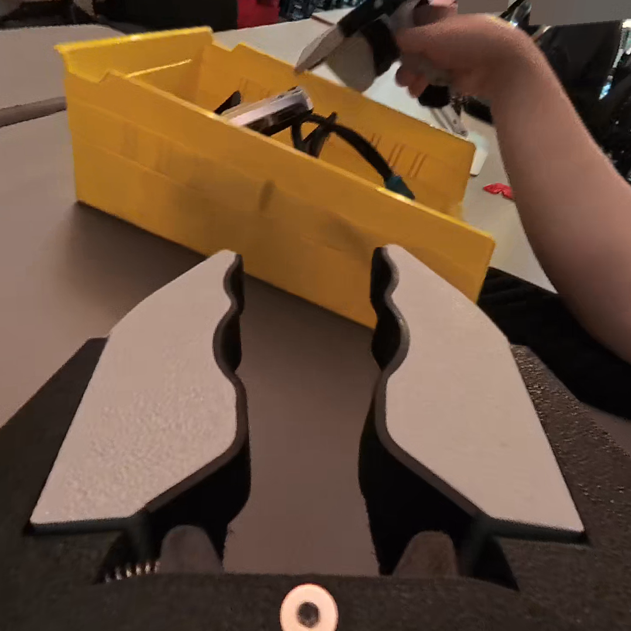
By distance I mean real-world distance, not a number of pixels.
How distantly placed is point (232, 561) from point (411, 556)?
0.513ft

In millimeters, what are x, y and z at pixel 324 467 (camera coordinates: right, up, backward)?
(5, -75, -241)

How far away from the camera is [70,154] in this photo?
377 mm

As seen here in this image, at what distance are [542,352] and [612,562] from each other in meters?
0.324

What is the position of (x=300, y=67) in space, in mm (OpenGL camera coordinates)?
(-13, 226, -412)

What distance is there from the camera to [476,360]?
0.090m

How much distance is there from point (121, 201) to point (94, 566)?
1.000 feet

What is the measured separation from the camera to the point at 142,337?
3.68 inches

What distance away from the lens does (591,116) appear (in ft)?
5.851

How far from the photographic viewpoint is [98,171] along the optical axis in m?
0.311

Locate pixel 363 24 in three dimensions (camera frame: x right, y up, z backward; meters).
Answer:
(0.041, 0.246, -0.382)

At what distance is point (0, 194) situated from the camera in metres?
0.313

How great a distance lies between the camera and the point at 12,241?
0.283m

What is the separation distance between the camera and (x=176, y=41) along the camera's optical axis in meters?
0.381

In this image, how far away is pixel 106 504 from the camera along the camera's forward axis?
65 millimetres
